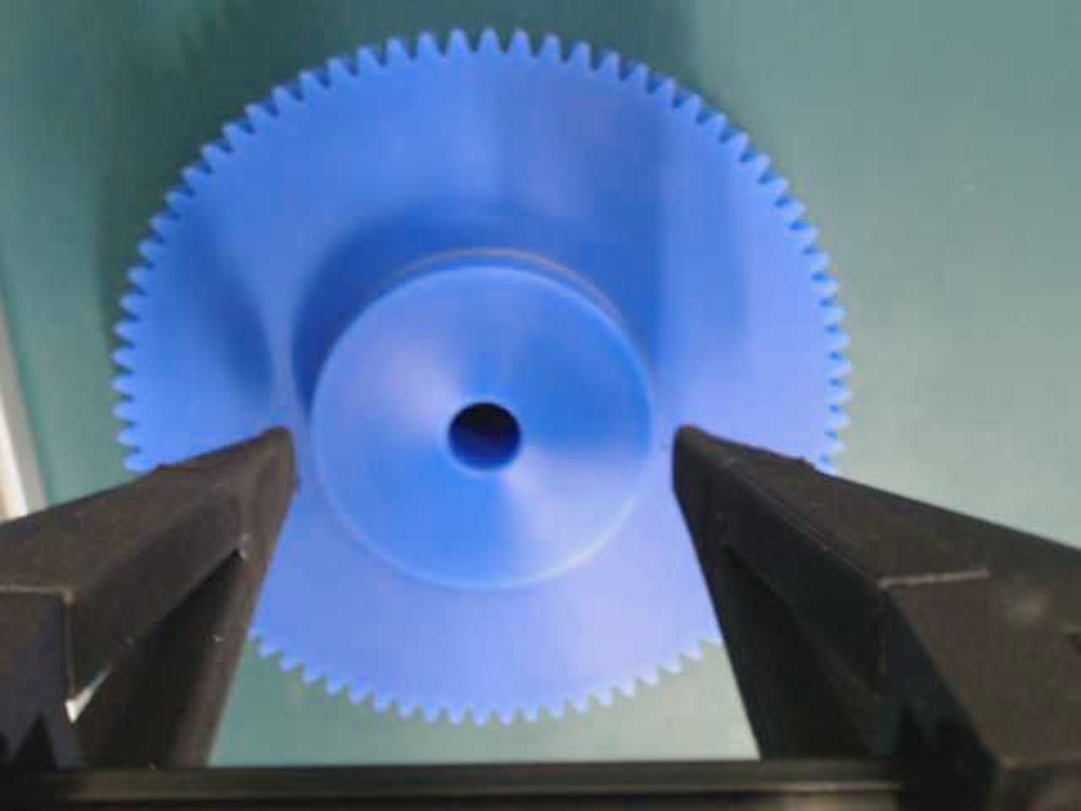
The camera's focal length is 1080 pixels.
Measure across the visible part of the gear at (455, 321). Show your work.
True size ≈ 13.4 cm
Opposite edges: (287, 87), (695, 655)
Apparent size = sqrt((695 - 287)^2 + (655 - 87)^2) = 699 px
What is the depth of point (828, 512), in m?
0.117
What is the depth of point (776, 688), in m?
0.130
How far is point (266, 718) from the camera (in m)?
0.238
